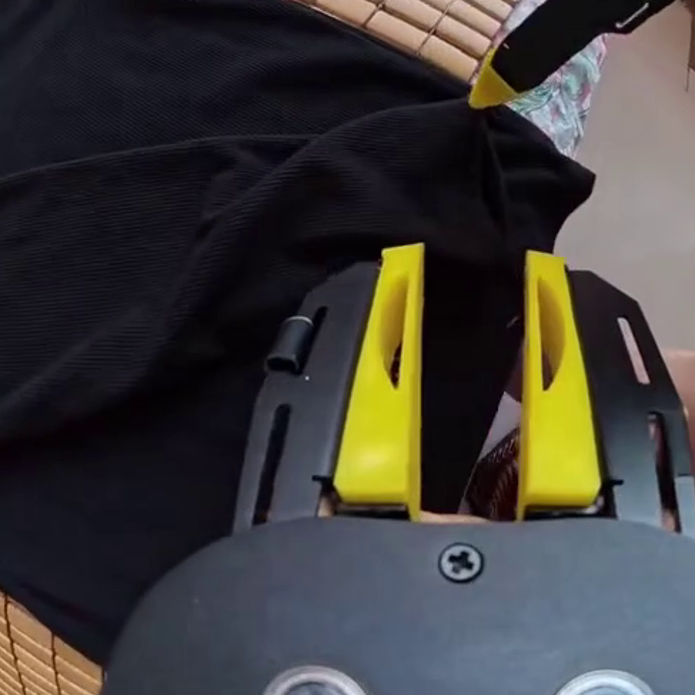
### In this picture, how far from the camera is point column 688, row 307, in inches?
28.4

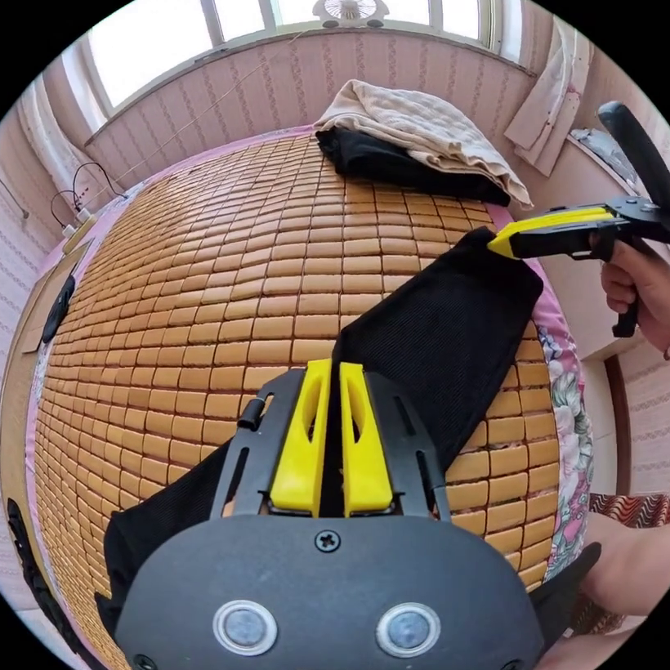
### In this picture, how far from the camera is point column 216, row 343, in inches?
7.6

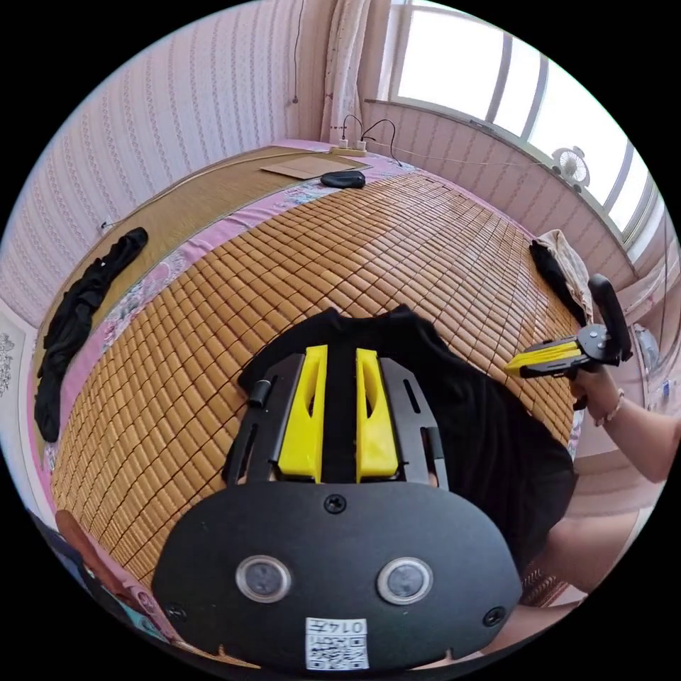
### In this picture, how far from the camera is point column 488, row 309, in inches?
12.2

